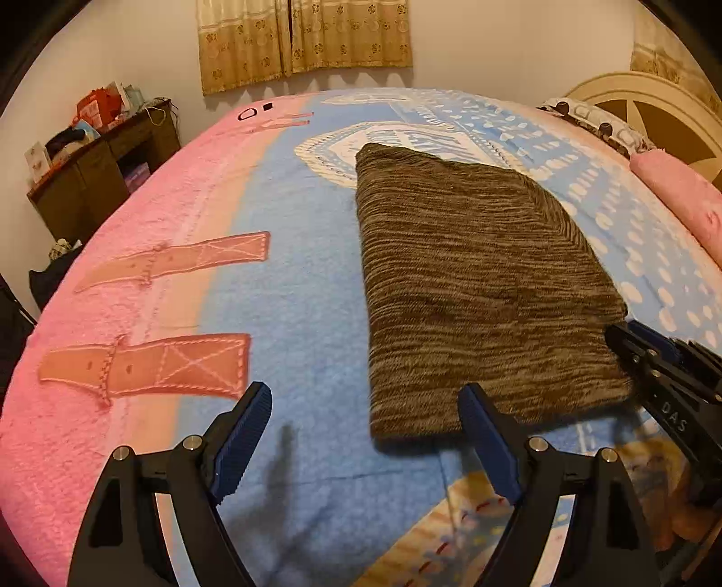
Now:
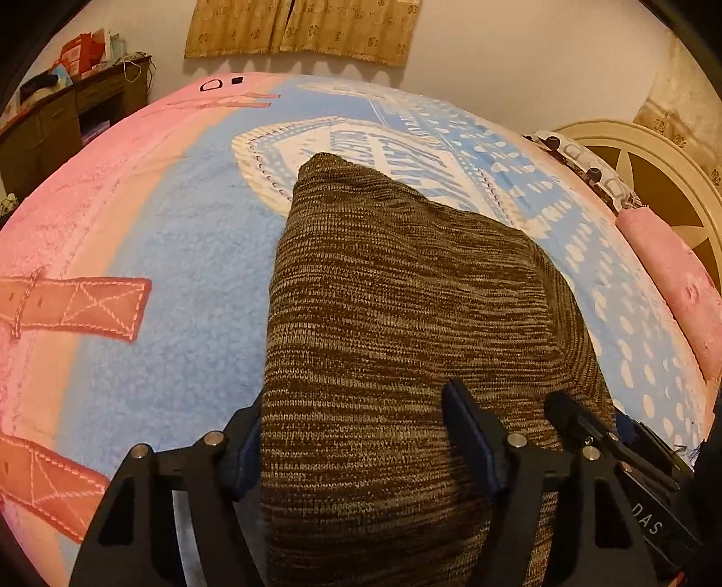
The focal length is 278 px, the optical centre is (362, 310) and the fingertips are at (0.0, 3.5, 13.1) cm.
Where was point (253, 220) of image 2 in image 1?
[329, 193]
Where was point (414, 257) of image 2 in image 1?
[437, 187]
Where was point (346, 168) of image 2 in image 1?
[386, 149]
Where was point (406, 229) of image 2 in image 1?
[430, 175]
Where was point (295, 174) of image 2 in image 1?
[352, 161]
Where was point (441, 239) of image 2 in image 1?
[453, 178]
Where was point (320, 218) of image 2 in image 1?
[378, 175]
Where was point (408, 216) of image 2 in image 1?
[430, 169]
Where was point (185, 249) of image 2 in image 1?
[285, 216]
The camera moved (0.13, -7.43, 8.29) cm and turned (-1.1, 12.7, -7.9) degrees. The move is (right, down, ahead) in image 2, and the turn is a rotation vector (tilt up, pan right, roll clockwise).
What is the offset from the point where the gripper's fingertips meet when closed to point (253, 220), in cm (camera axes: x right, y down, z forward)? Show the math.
Match in image 1: (329, 193)
Lens distortion: too large to triangulate
Estimated depth: about 18.0 cm
Right of the camera: about -7.8 cm
Down from the camera: about -6.4 cm
From the fingertips = (right, down, depth) - fingertips = (-7.8, -6.4, 18.0) - (0.0, 3.5, 13.1) = (-7.8, -9.9, 4.9) cm
Between the fingers? no
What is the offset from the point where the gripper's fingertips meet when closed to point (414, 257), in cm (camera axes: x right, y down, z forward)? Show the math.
Match in image 1: (437, 187)
Lens distortion: too large to triangulate
Estimated depth: about 13.5 cm
Right of the camera = (x - centre x) * depth / focal length = (414 - 362) * 13.5 / 278 = 2.5 cm
Down from the camera = (y - centre y) * depth / focal length = (257 - 310) * 13.5 / 278 = -2.6 cm
From the fingertips = (right, down, depth) - fingertips = (2.5, -2.6, 13.5) - (0.0, 3.5, 13.1) = (2.5, -6.1, 0.4) cm
Between the fingers? no
